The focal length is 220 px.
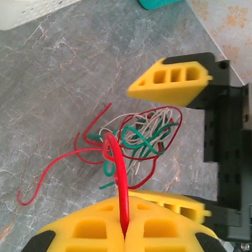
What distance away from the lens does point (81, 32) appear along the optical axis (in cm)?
31.8

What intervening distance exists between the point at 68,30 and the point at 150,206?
294mm

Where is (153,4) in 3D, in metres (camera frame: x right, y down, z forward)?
(0.049, -0.219, 0.396)

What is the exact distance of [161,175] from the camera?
321mm

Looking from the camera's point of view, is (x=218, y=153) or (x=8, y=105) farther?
(x=8, y=105)

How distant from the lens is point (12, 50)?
25.7 centimetres

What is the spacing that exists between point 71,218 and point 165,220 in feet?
0.100

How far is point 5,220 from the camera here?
0.680 feet

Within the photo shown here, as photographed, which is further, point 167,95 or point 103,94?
point 103,94

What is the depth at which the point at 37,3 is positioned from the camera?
214 millimetres

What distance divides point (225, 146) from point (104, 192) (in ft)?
0.521

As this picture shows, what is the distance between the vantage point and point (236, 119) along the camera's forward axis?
16.5cm

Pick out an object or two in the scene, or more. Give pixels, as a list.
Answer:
- thin red wire [123, 175]

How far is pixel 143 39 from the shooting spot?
386 millimetres

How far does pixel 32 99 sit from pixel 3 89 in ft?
0.104

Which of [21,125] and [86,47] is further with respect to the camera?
[86,47]

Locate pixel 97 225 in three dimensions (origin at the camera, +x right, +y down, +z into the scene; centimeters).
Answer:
(-0.9, 3.3, 7.2)

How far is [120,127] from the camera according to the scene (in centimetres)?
30.6
